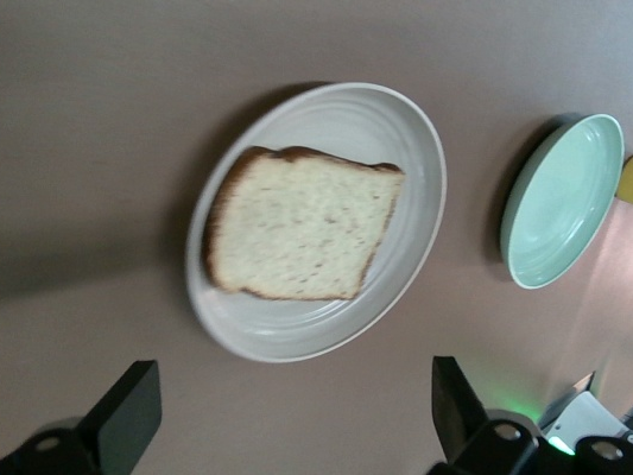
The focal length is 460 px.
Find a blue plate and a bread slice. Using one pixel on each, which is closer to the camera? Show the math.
Blue plate: at (565, 187), depth: about 51.3 cm
Bread slice: at (298, 219), depth: about 29.3 cm
Compare the depths: 29.3 < 51.3
Closer to the camera: bread slice
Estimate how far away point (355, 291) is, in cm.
35.2
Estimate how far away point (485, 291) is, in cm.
50.5
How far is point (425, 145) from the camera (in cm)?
33.3
